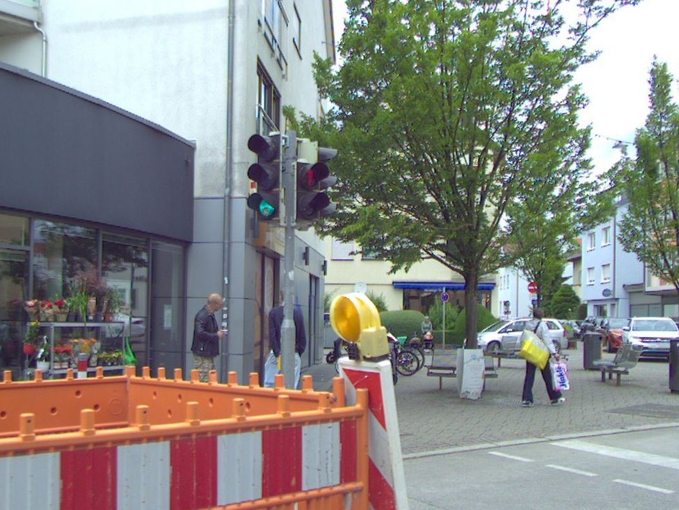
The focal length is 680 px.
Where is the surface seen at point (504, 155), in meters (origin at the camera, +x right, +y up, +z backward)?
(2.42, 1.43, -10.97)

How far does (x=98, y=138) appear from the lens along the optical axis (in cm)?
962

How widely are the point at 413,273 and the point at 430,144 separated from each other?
27.4 meters

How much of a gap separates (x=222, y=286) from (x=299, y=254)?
738cm

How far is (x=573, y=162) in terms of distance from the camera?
48.0ft

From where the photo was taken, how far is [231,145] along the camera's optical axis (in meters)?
12.4

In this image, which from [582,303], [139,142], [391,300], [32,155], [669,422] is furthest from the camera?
[582,303]

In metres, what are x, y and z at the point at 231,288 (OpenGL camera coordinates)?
(-1.95, -0.58, -12.13)

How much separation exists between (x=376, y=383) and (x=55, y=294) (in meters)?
6.60

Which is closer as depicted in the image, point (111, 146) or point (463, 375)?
point (111, 146)

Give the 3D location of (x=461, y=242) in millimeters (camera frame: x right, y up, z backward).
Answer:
(2023, 192, -12131)

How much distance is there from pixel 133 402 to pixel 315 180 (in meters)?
3.82

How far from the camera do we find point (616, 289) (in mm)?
55299

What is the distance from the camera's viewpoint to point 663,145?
677 inches

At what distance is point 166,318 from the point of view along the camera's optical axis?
1216 centimetres

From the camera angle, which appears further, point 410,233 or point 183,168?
point 183,168

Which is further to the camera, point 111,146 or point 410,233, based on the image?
point 410,233

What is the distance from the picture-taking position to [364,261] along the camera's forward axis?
3878cm

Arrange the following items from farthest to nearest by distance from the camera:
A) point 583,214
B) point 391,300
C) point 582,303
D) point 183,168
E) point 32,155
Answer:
point 582,303 > point 391,300 > point 583,214 > point 183,168 > point 32,155

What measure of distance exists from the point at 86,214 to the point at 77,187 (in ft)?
1.31

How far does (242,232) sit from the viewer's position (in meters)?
12.7

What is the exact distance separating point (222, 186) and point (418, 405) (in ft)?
16.3

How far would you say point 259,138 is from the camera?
24.2 ft
